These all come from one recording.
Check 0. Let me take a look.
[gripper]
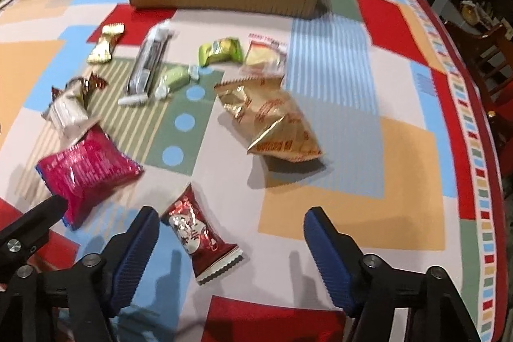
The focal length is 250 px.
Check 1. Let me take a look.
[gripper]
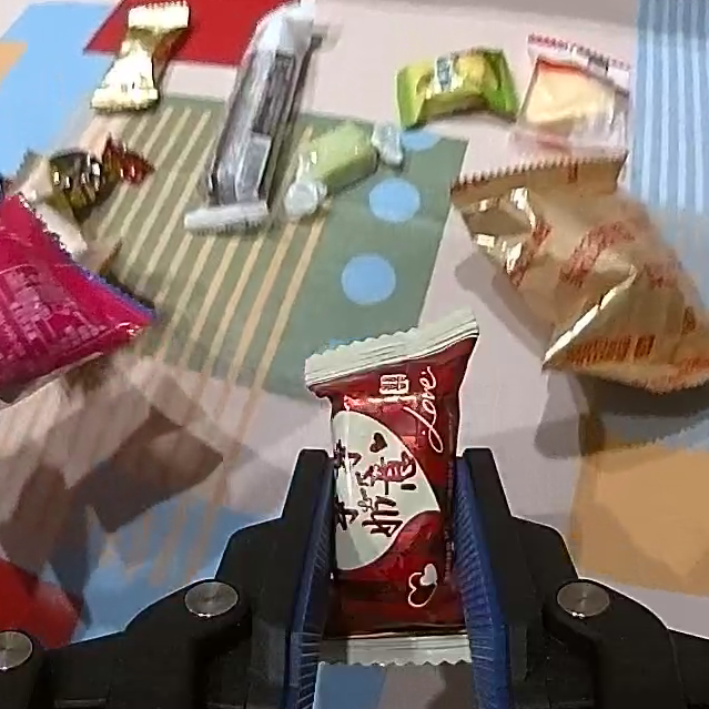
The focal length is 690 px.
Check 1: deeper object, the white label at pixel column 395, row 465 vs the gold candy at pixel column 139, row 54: gold candy
